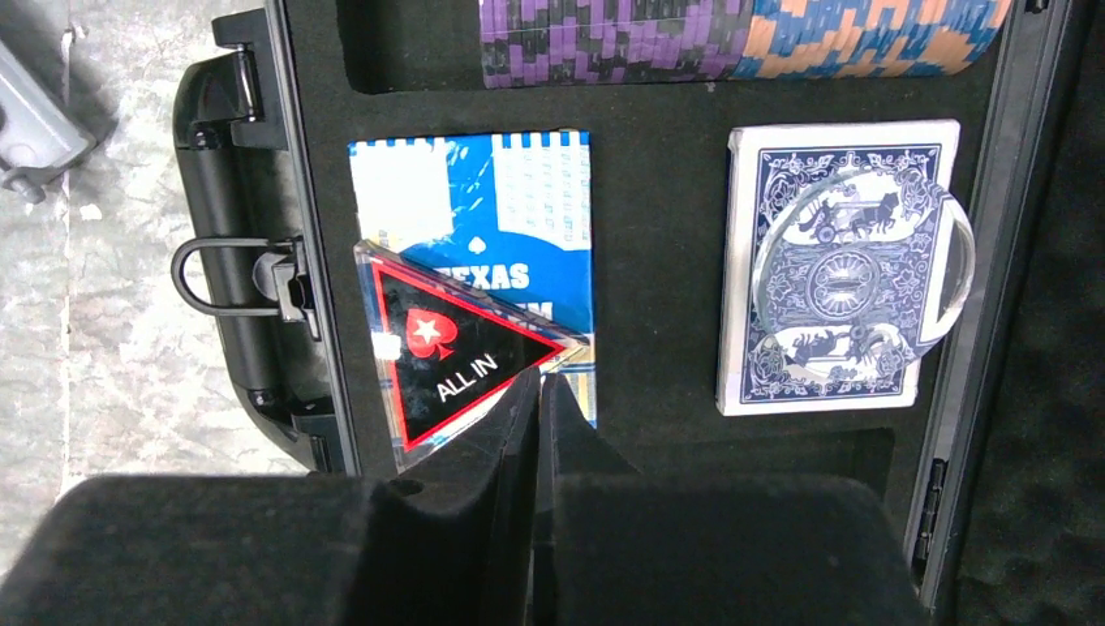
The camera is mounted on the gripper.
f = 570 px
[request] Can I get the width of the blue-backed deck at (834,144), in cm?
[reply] I'd put it at 7.2 centimetres.
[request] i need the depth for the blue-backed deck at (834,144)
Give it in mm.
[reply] 158 millimetres, roughly.
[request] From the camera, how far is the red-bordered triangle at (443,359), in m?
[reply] The camera is 0.162 metres from the red-bordered triangle at (443,359).
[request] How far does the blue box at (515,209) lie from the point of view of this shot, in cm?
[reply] Maybe 15.7 centimetres.
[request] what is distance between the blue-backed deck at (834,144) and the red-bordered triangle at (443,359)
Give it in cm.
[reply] About 12.6 centimetres apart.
